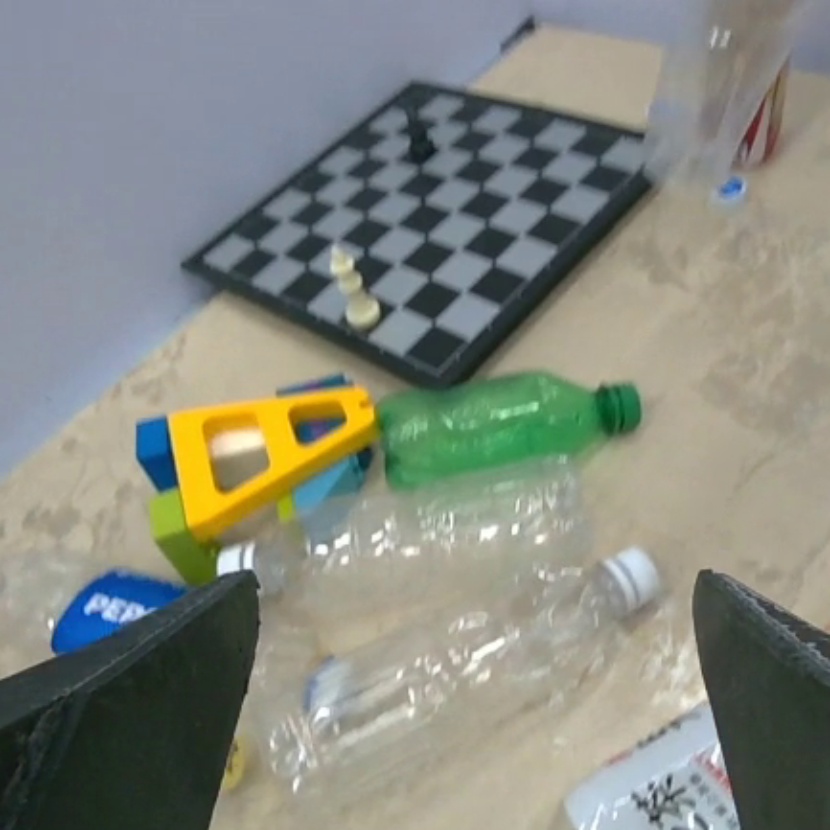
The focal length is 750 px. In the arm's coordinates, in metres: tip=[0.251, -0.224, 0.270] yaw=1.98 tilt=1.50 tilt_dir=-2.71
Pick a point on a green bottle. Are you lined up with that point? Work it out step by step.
Green bottle: at (516, 416)
Going straight down, the gripper lands at: (583, 807)
Error right in the picture ≈ -0.028 m
Error up in the picture ≈ 0.219 m
Picture right, in the arm's axes = (cos(yaw), sin(yaw)) = (cos(1.98), sin(1.98)) = (-0.398, 0.917)
Picture up, in the arm's axes = (-sin(yaw), cos(yaw)) = (-0.917, -0.398)
Move = error right * picture right + error up * picture up = -0.028 * (-0.398, 0.917) + 0.219 * (-0.917, -0.398) = (-0.190, -0.113) m
Target = tip + move = (0.251, -0.224) + (-0.190, -0.113) = (0.061, -0.337) m
Length of the move = sqrt((-0.190)^2 + (-0.113)^2) = 0.221 m
Lined up (within 0.02 m)? 0.221 >= 0.02, so no
